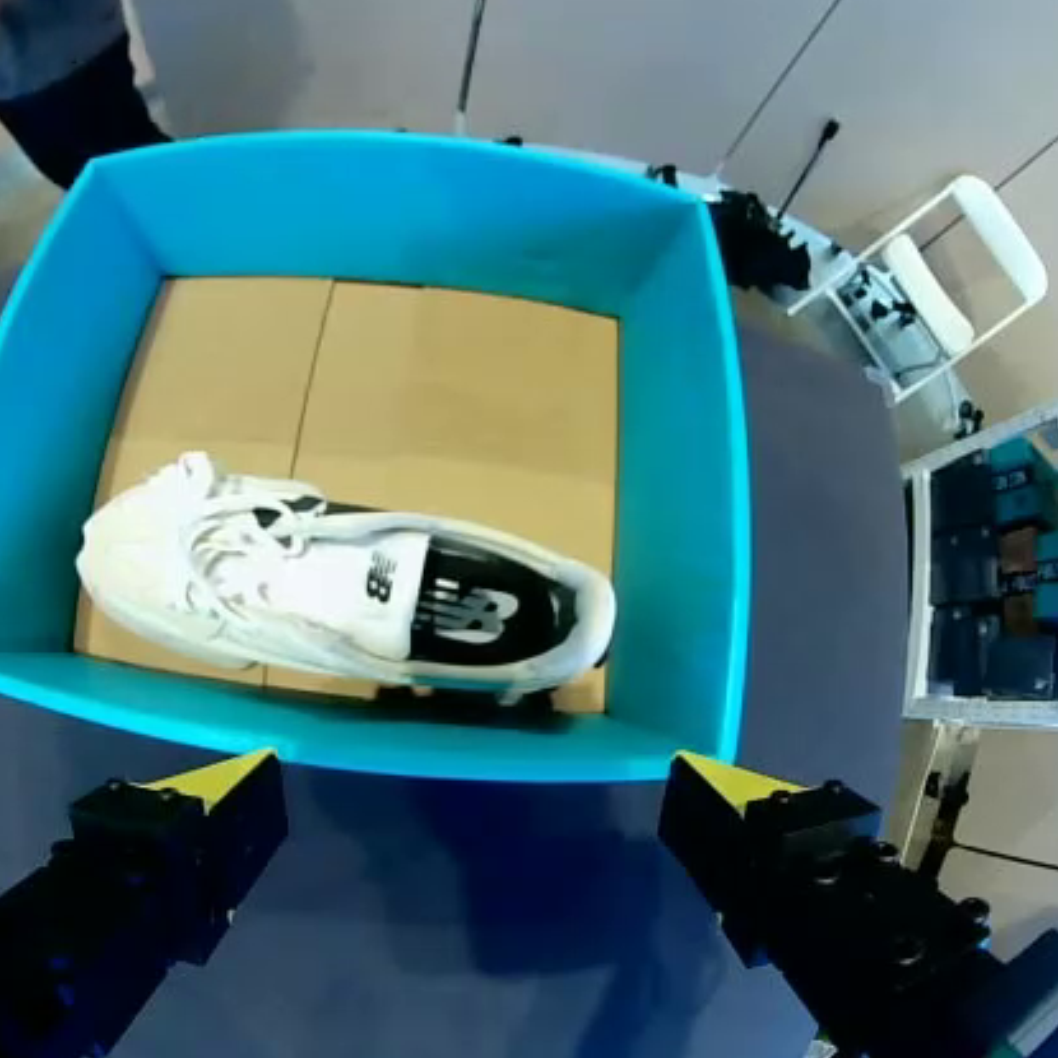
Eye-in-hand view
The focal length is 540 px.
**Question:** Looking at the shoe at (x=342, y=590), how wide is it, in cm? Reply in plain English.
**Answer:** Edge to edge, the shoe at (x=342, y=590) spans 7.1 centimeters.

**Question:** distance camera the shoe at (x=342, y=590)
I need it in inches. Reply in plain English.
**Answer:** The shoe at (x=342, y=590) appears at a camera distance of 8.5 inches.

